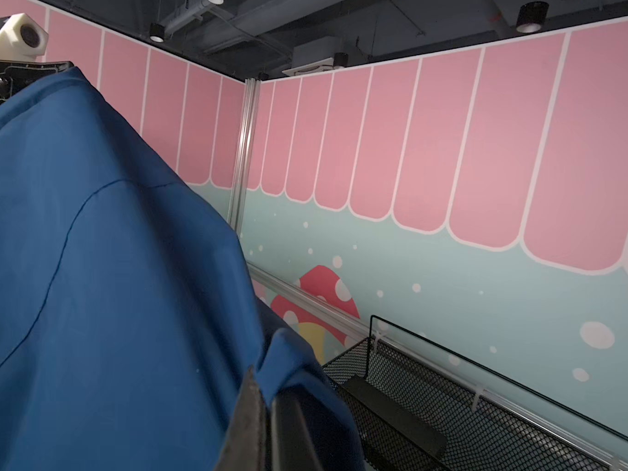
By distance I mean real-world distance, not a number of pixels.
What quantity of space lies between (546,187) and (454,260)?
165 millimetres

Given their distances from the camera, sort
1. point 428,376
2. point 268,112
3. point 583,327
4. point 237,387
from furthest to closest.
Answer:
point 268,112 > point 428,376 > point 583,327 > point 237,387

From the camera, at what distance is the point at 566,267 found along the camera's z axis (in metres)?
0.49

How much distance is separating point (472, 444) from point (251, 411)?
563 mm

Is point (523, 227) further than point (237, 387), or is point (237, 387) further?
point (523, 227)

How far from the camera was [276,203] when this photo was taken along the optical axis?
0.86m

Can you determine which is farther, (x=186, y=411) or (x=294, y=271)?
(x=294, y=271)

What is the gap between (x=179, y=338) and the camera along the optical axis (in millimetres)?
111

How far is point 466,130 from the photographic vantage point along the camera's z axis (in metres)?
0.57

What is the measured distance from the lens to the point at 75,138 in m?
0.14

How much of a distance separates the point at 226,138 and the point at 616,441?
917 millimetres

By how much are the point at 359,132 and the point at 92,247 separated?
2.116ft

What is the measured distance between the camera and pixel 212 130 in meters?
0.84

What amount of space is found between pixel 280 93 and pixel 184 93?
0.860ft

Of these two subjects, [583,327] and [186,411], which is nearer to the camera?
[186,411]

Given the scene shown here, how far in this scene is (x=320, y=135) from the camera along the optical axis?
763mm

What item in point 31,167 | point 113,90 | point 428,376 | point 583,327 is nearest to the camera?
point 31,167

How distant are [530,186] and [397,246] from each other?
0.750ft

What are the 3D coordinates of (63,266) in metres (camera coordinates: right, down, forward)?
(-0.117, 0.014, 0.129)

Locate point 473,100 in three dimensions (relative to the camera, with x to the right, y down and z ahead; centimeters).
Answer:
(26.6, -21.6, 55.9)

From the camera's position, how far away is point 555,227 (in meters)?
0.50

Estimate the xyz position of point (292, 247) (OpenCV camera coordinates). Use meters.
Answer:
(-0.062, 0.028, 0.830)

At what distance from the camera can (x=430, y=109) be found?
23.73 inches
